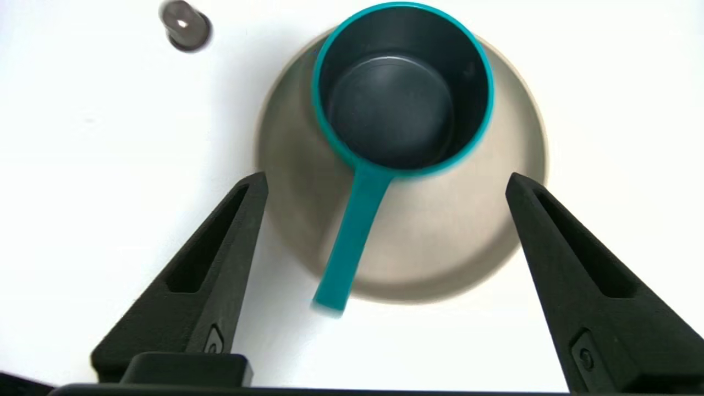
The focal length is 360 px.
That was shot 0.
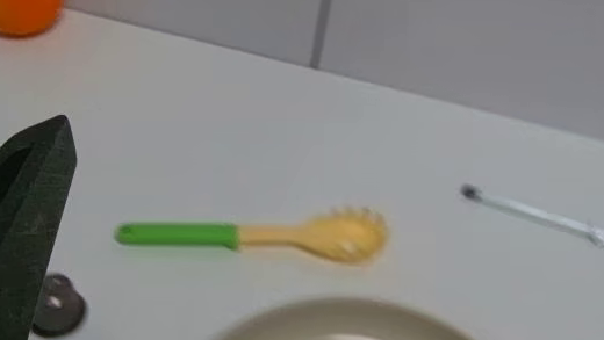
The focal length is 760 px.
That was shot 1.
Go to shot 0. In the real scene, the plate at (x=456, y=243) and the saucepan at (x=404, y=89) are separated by 0.130 m, point to point.
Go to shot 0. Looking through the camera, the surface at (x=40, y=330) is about 0.262 m away.
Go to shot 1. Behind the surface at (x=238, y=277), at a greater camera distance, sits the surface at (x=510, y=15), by 0.081 m.
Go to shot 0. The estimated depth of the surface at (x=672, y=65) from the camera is 0.319 m.
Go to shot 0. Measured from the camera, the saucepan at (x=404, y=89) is 0.288 m away.
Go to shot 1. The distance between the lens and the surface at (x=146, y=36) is 0.647 m.
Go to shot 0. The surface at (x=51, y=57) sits 0.284 m from the camera.
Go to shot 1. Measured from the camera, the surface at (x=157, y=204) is 0.514 m away.
